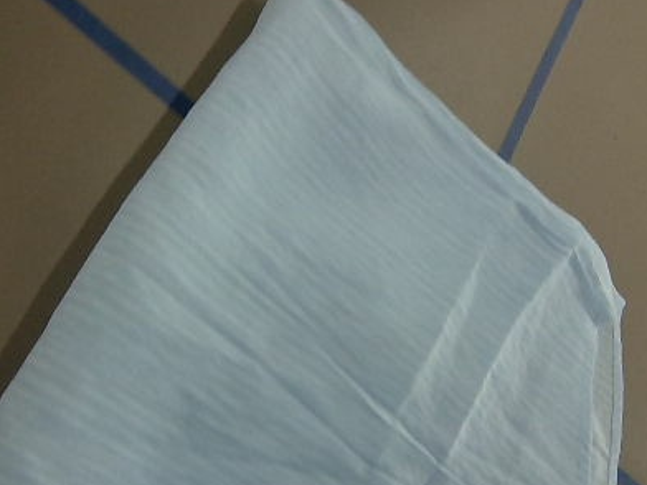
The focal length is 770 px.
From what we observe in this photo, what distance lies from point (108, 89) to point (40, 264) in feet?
0.263

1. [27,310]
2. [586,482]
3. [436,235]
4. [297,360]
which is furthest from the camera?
[586,482]

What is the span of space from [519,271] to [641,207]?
12.9 cm

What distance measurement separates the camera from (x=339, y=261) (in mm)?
380

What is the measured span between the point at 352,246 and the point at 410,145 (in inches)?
2.68

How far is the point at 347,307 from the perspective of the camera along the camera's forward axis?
37.9cm

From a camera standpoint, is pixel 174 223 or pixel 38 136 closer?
pixel 38 136

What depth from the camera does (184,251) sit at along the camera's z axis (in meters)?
0.335

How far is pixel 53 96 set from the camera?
1.031 ft

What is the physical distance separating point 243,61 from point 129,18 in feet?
0.180

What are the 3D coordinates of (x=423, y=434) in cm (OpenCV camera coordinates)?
(5.1, 9.9, 39.6)

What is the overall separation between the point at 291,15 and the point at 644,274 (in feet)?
0.976

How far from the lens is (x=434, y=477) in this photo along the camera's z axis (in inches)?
15.67

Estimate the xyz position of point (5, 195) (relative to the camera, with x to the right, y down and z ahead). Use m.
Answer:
(-0.125, -0.018, 0.300)

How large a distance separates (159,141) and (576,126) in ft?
0.920

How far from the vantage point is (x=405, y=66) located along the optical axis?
1.370 ft

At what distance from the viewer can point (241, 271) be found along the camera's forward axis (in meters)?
0.351

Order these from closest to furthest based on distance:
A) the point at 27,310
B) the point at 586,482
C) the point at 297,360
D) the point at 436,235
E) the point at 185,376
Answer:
the point at 27,310 → the point at 185,376 → the point at 297,360 → the point at 436,235 → the point at 586,482

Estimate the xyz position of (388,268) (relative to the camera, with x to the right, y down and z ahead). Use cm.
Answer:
(3.4, 1.3, 39.6)

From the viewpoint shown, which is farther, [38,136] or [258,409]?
[258,409]

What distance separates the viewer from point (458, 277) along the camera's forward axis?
0.421 metres

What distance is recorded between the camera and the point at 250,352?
1.147 ft

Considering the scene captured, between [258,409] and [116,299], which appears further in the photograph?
[258,409]
